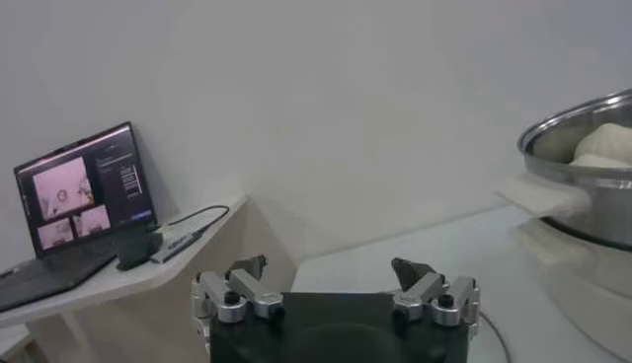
Question: What's the depth to the spot at pixel column 386, row 132 in inches?
Answer: About 27.0 inches.

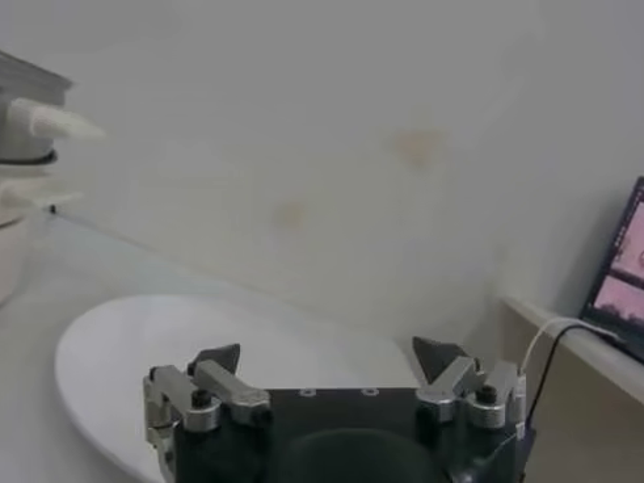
Question: What's the depth to the spot at pixel column 308, row 337 in inches?
Answer: About 24.5 inches.

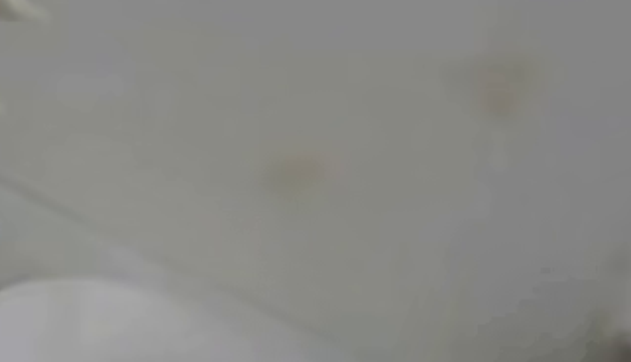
Question: What's the depth to the spot at pixel column 280, row 30 in inches?
Answer: About 26.4 inches.

